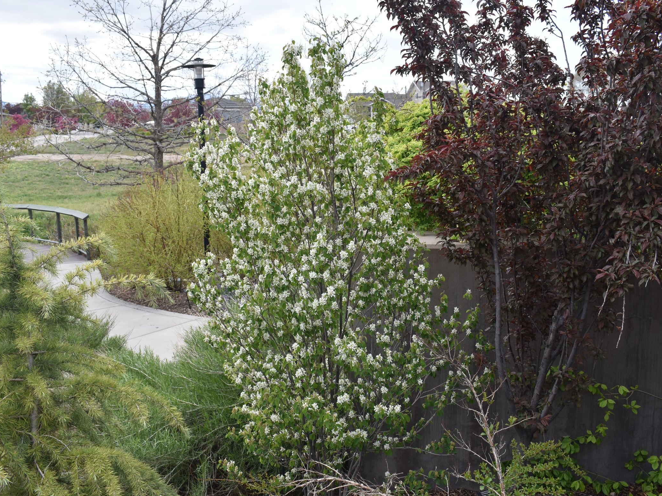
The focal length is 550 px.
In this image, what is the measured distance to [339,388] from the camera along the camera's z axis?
3377mm

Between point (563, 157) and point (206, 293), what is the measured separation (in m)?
2.34

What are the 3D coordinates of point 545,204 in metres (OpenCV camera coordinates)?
(1.27, -0.26, 3.24)

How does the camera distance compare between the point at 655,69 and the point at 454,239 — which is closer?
the point at 655,69

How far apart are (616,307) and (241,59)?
1130cm

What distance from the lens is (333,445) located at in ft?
10.7

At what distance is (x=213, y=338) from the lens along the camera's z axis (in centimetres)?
379

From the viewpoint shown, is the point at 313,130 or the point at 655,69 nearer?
the point at 655,69

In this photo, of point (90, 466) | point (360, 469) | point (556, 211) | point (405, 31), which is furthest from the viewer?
point (360, 469)

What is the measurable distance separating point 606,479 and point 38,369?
379 cm

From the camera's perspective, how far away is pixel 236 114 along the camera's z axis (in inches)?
605

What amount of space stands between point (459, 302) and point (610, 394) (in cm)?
123

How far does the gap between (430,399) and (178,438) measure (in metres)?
1.80

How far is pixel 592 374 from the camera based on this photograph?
380cm

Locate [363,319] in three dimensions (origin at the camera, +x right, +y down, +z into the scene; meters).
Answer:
(0.20, 0.43, 3.33)

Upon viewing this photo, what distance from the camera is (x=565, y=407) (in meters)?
3.87

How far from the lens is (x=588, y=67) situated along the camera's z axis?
3.17 metres

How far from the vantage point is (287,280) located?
3.34 meters

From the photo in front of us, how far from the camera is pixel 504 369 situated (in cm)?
352

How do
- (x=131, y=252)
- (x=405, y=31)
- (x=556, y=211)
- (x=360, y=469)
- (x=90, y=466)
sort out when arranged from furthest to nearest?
(x=131, y=252)
(x=360, y=469)
(x=405, y=31)
(x=556, y=211)
(x=90, y=466)

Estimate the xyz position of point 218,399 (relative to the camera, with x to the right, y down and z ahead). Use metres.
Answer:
(-0.86, 1.16, 4.23)

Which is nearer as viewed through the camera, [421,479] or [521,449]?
[521,449]

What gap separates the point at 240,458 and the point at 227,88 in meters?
10.8
